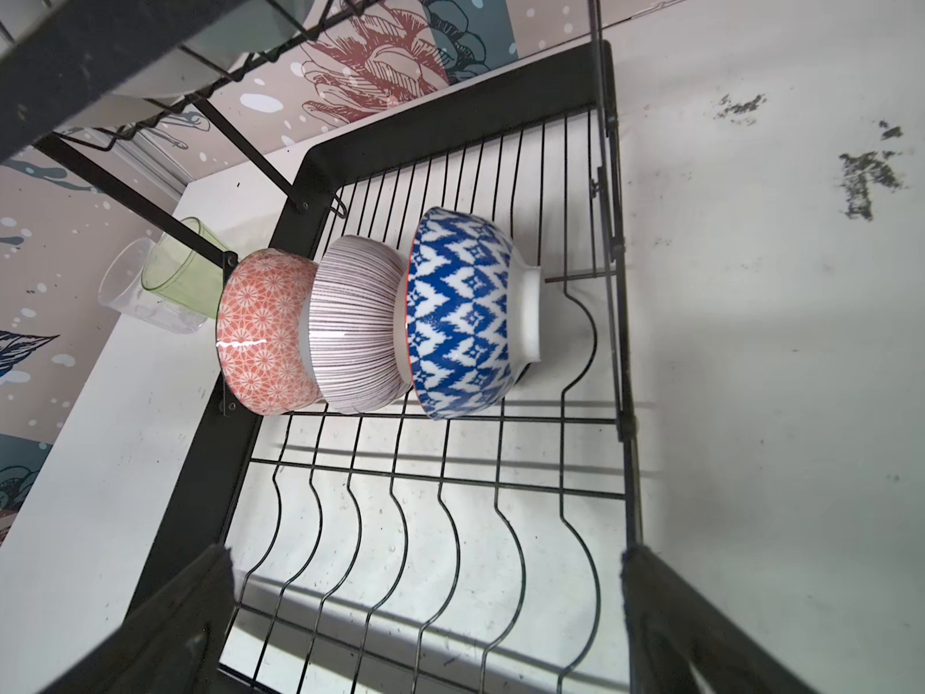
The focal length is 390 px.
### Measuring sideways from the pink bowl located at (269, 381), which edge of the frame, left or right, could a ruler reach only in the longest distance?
Right

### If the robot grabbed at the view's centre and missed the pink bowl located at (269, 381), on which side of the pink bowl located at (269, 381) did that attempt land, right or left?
Right

